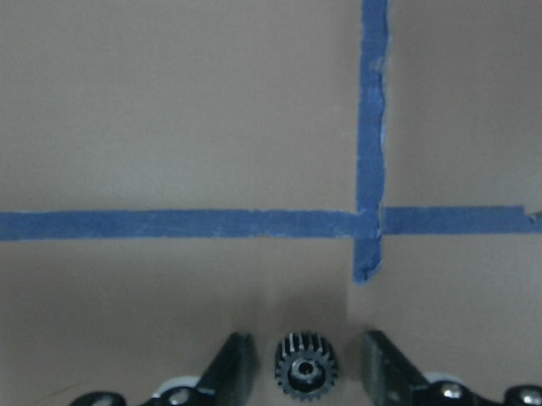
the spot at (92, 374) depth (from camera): 0.150 m
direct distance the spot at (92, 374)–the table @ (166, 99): 0.104 m
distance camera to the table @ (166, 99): 0.135 m
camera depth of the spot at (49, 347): 0.148 m
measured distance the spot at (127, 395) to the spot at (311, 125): 0.120 m
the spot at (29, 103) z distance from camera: 0.134 m
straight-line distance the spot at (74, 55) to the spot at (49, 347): 0.104 m
